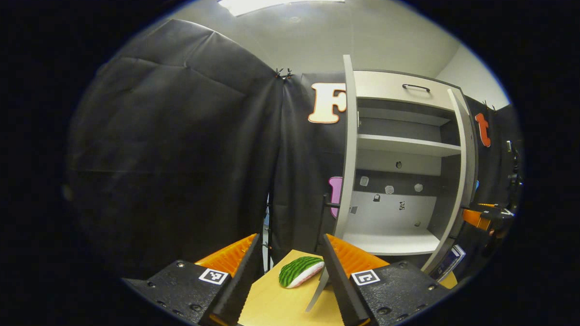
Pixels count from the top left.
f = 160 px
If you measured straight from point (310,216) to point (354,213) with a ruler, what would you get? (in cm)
approximately 25.8 cm
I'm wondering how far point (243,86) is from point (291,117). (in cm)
approximately 39.1 cm
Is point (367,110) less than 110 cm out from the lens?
yes
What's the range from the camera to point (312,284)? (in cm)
approximately 51.1 cm
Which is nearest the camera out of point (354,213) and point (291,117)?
point (354,213)
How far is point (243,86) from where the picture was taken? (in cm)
approximately 55.2 cm
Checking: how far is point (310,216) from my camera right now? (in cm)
approximately 82.8 cm
